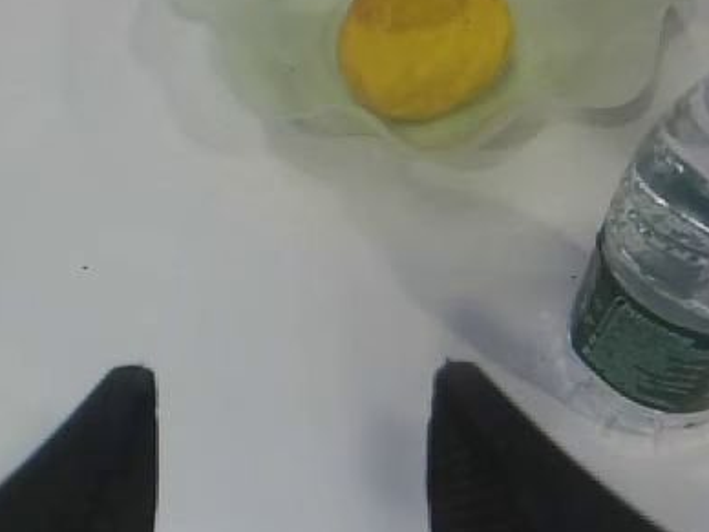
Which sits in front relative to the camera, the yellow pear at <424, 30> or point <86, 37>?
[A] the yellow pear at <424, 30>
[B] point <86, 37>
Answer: A
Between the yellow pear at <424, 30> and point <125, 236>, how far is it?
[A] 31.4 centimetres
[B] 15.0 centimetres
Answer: B
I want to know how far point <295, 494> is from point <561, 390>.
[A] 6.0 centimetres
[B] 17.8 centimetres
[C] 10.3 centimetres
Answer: C
